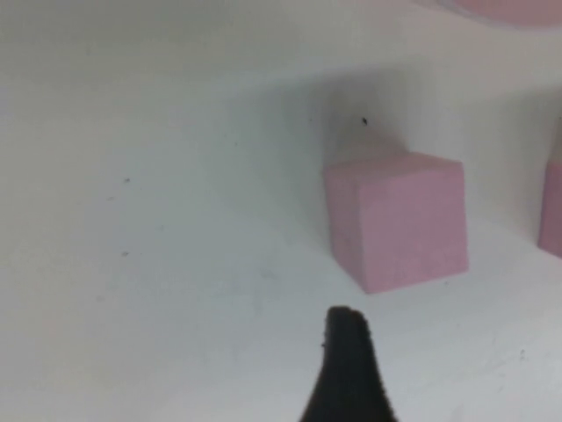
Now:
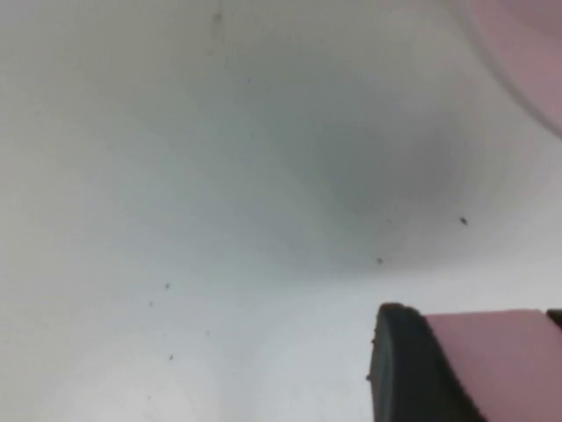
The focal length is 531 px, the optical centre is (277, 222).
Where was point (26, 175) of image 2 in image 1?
[17, 79]
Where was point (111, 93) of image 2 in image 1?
[94, 13]
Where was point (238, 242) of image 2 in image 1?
[190, 144]
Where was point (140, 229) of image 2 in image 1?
[110, 131]
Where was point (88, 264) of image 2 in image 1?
[63, 161]
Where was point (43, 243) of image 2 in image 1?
[25, 142]
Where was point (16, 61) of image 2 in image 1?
out of view
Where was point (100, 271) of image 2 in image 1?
[74, 168]
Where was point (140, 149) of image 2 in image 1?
[114, 60]
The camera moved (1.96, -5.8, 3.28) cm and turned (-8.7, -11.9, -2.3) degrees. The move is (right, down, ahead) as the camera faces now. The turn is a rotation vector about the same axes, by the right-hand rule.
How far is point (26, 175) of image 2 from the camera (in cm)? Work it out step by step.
In image 1: (17, 79)
Lens distortion: small
Without the rotation = (17, 79) rotated by (8.7, 11.9, 2.3) degrees = (140, -6)
Parallax in y = -6 - 175 = -181 px
Pixels from centre = -6 - 222 = -228 px
Depth = (focal length · move down - pixels from centre · move ahead) / parallax = (531 · (-5.8) - (-228) · 3.28) / (-181) = (-3079.8 - (-747.84)) / (-181) = -2331.96 / (-181) = 12.9 cm
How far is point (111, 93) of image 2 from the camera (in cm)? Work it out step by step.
In image 1: (94, 13)
Lens distortion: small
Without the rotation = (94, 13) rotated by (8.7, 11.9, 2.3) degrees = (212, -79)
Parallax in y = -79 - 93 = -172 px
Pixels from centre = -79 - 222 = -301 px
Depth = (focal length · move down - pixels from centre · move ahead) / parallax = (531 · (-5.8) - (-301) · 3.28) / (-172) = (-3079.8 - (-987.28)) / (-172) = -2092.52 / (-172) = 12.2 cm
